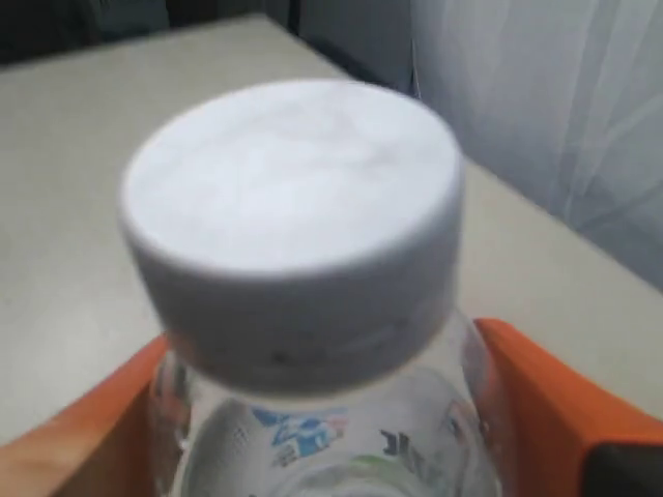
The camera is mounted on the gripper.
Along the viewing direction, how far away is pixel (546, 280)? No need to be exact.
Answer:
~51 centimeters
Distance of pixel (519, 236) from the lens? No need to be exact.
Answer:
~55 centimeters
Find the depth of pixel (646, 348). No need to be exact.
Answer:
~46 centimeters
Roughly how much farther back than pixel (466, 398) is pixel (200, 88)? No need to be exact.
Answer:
~54 centimeters
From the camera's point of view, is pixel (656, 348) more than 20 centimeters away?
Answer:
yes
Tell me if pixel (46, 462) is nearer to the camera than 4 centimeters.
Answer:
no
